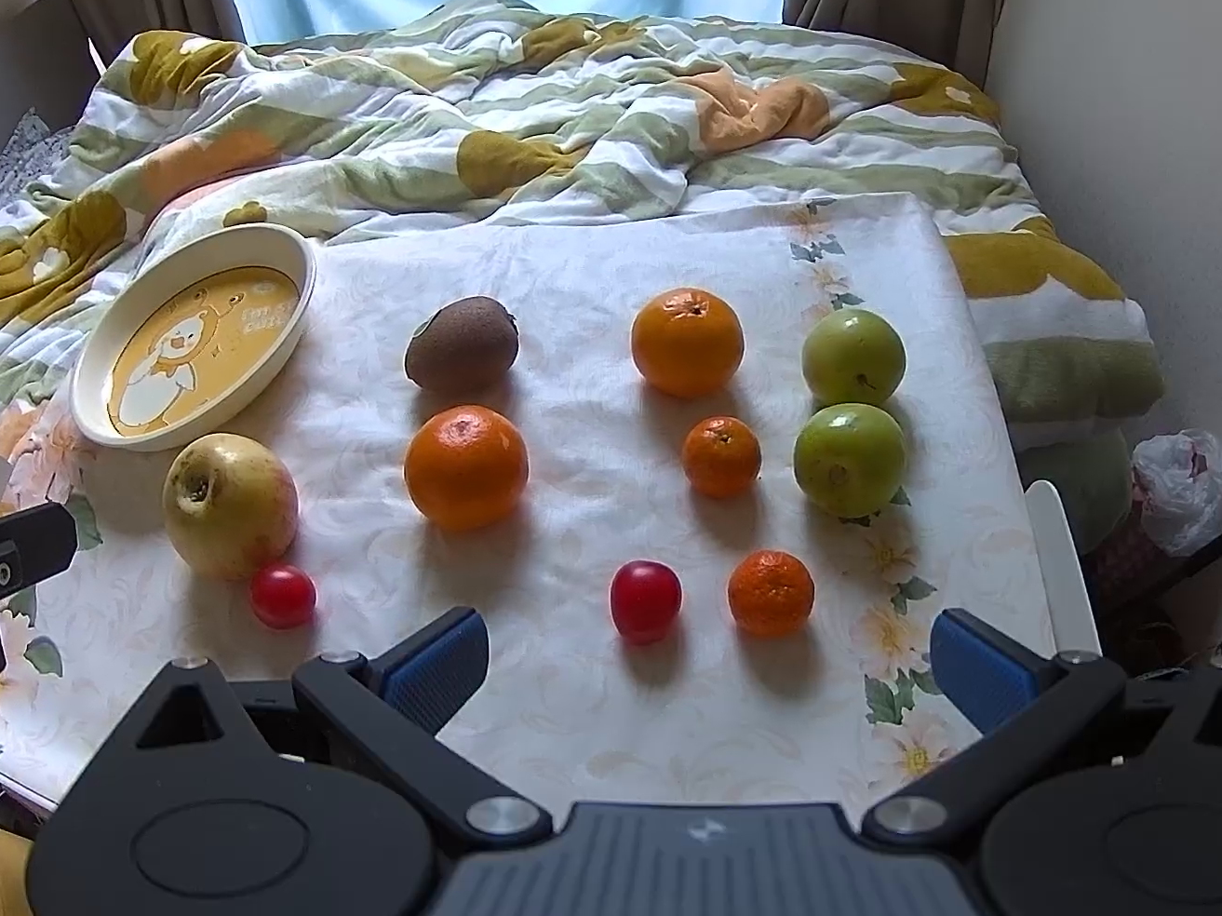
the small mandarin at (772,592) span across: 0.035 metres.
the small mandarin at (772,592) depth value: 0.269 metres.
